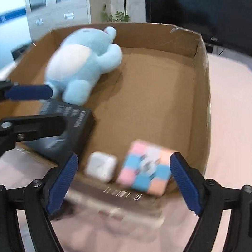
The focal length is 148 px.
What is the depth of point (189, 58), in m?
0.323
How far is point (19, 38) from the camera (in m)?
1.158
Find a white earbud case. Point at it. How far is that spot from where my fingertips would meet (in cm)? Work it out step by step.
Where the fingertips would meet: pixel (123, 153), depth ≈ 12.9 cm
White earbud case: pixel (101, 167), depth ≈ 19.1 cm
Forward = object depth − fingertip depth = 19.1 − 12.9 = 6.2 cm
Right of the fingertips ≈ -2.9 cm
Down from the fingertips ≈ 3.7 cm
Distance = √(forward² + right² + down²) = √(6.2² + (-2.9)² + 3.7²) = 7.8 cm
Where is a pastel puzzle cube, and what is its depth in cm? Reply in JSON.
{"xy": [146, 169], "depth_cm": 16.3}
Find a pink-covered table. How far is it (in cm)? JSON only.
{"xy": [243, 144], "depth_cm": 23.9}
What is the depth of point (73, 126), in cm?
21.2
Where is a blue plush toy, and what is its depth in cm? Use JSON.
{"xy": [81, 66], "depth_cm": 23.8}
